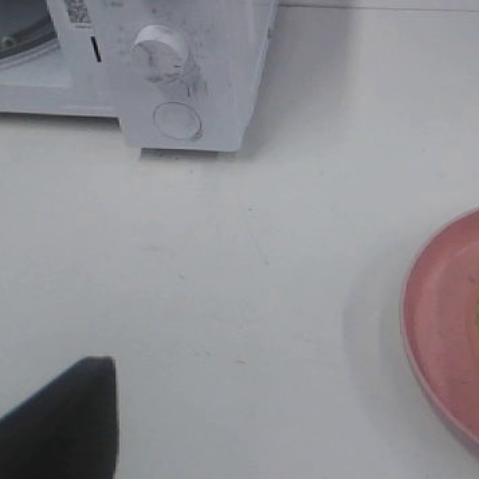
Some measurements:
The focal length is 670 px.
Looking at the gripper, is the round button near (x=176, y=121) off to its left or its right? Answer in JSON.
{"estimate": "left"}
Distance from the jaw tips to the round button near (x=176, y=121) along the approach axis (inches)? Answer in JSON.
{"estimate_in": 16}
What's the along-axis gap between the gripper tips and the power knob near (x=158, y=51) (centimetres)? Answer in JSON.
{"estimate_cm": 36}
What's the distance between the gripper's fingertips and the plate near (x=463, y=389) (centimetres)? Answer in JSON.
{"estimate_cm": 30}
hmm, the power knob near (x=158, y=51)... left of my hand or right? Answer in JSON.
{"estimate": "left"}
